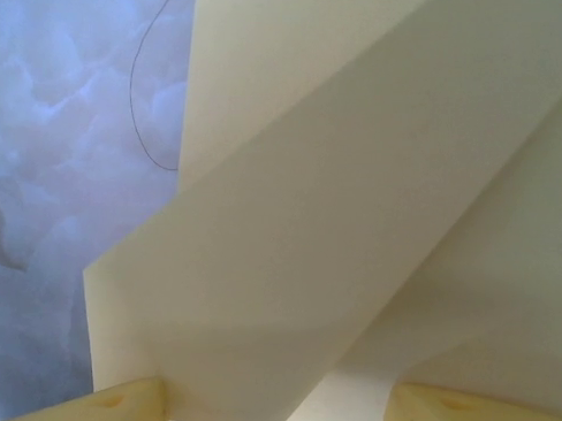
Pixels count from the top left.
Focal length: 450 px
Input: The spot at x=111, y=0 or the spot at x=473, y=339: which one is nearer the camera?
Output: the spot at x=473, y=339
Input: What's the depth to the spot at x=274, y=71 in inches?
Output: around 3.3 inches
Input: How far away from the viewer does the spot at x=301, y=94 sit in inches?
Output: around 3.2 inches
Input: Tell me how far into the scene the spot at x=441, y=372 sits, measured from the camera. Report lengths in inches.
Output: around 3.3 inches
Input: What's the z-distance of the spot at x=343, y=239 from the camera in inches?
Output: around 3.2 inches
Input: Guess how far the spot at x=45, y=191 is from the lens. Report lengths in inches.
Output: around 4.9 inches
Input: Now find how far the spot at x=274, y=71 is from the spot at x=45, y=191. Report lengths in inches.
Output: around 3.0 inches
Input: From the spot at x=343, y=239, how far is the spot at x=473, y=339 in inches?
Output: around 1.1 inches
